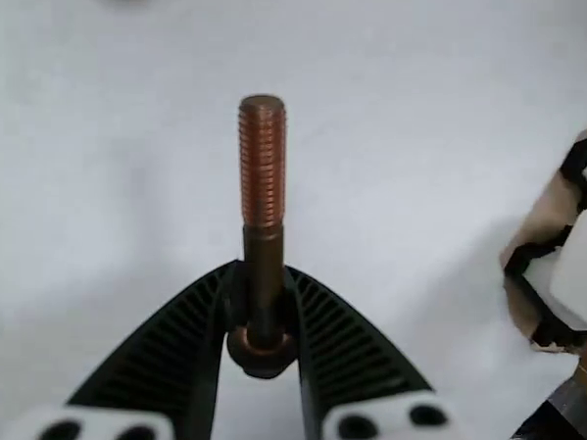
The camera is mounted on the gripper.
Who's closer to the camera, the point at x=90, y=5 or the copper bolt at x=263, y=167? The copper bolt at x=263, y=167.
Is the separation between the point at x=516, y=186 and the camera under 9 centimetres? No.
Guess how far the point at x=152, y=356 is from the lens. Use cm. 9.4 centimetres.
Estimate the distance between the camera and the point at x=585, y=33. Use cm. 16.9 centimetres.
